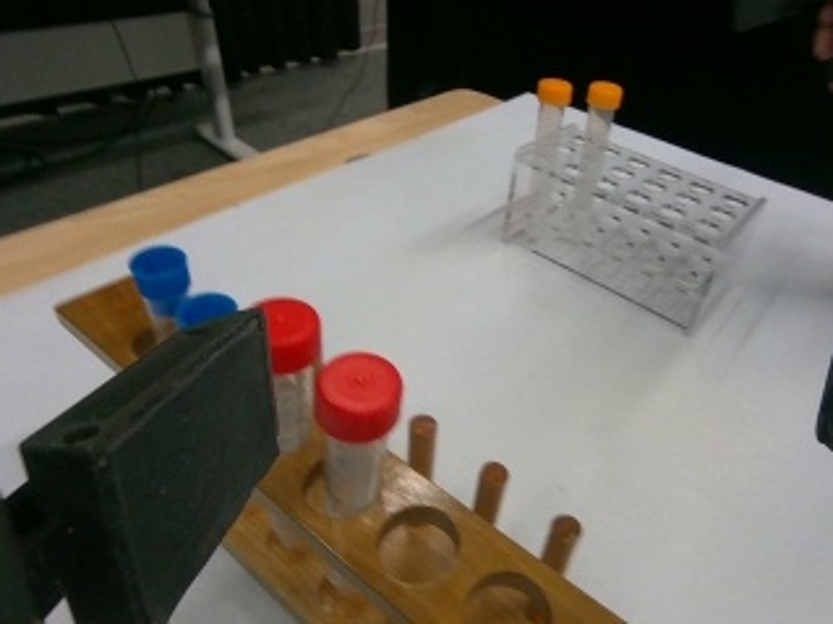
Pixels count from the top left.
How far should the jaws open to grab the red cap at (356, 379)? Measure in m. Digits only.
0.019
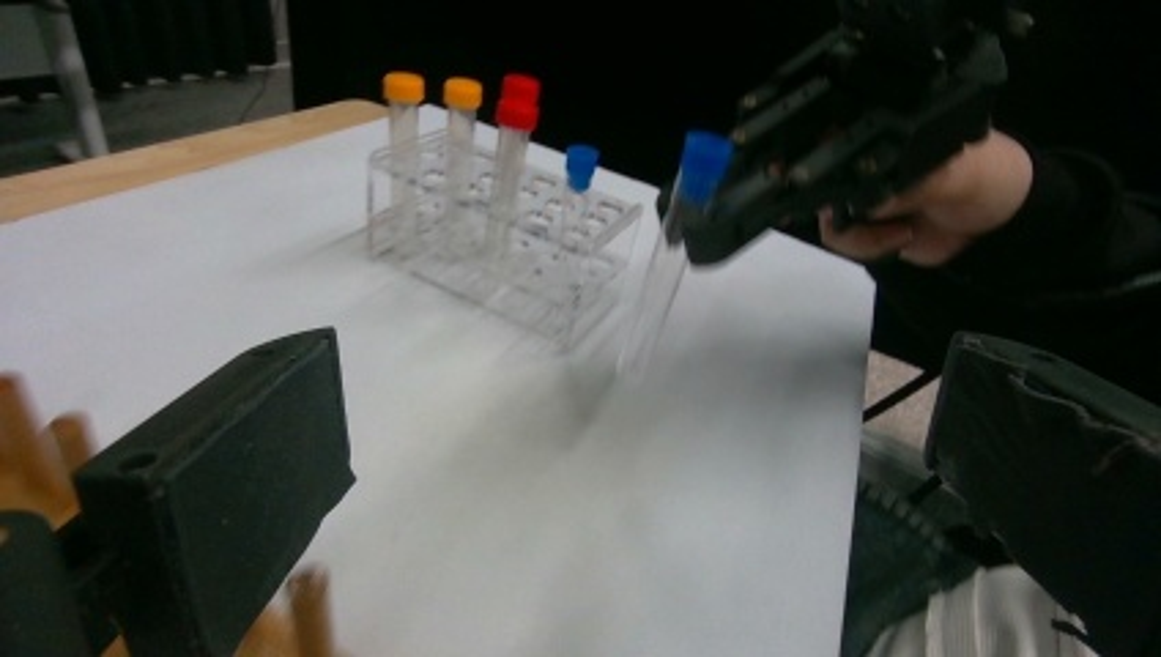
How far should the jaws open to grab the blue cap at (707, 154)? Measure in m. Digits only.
0.017
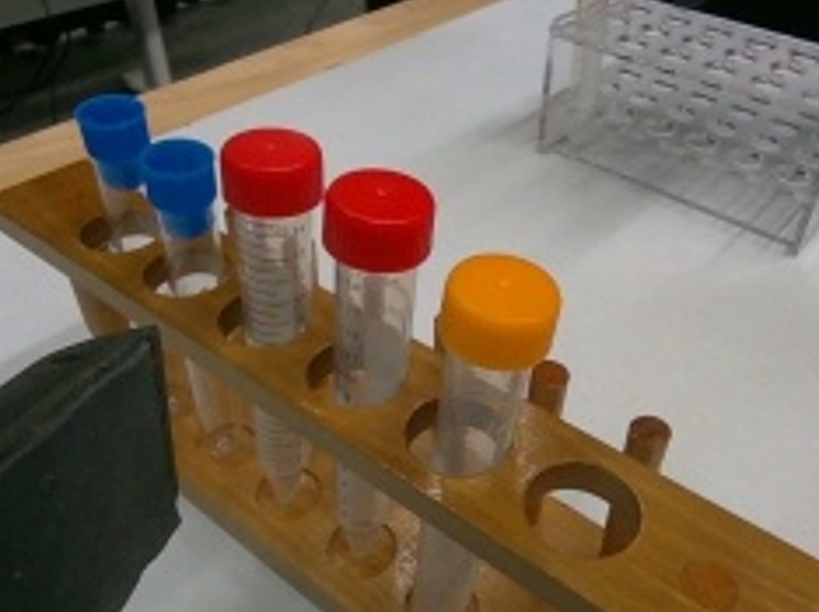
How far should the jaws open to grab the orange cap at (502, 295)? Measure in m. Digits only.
0.020
